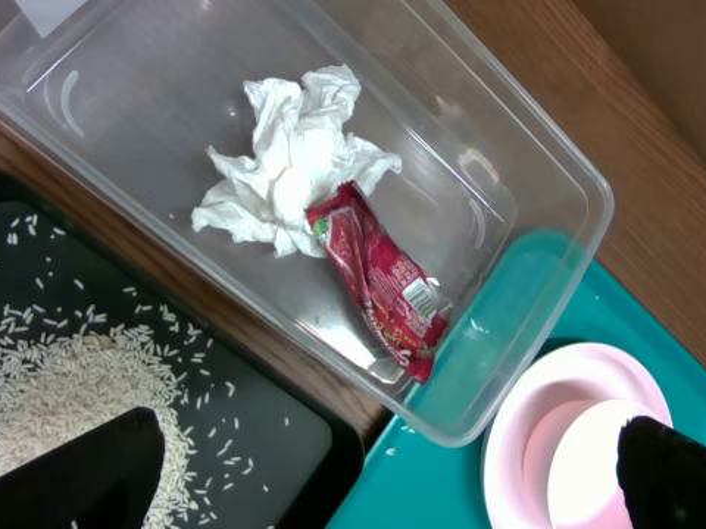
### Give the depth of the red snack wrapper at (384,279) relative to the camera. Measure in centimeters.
30.8

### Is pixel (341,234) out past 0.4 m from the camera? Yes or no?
No

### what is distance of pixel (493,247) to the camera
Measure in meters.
0.364

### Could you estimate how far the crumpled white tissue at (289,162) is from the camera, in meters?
0.277

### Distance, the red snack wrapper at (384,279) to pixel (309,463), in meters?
0.133

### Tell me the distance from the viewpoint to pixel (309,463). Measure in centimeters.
32.0

